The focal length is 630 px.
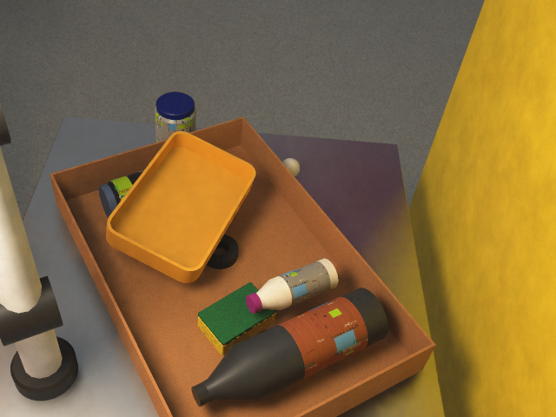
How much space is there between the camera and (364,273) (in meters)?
1.065

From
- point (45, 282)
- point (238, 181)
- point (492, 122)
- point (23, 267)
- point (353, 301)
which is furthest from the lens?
point (238, 181)

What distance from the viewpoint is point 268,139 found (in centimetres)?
136.4

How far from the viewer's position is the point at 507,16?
3.443ft

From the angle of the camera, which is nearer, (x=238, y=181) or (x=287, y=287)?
(x=287, y=287)

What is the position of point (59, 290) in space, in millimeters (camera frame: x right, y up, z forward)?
(-366, -137, 1044)

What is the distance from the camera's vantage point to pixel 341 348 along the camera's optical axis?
94.7 cm

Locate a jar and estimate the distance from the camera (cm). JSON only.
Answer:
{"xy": [174, 115], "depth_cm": 121.8}

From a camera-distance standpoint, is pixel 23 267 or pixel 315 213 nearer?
pixel 23 267

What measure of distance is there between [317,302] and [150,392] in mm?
321

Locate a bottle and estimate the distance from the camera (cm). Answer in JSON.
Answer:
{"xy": [295, 349], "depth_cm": 91.4}

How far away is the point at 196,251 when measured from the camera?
1.065m

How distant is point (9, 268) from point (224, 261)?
42.1 centimetres

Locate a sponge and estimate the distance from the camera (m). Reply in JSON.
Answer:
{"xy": [233, 320], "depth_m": 0.992}

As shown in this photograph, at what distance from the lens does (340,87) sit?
283.8cm

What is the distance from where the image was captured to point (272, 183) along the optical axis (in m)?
1.264

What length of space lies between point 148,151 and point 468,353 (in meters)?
0.689

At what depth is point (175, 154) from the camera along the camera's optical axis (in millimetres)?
1174

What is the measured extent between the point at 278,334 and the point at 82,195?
505 mm

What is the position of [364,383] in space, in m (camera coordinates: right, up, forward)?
(0.123, -0.250, 0.905)
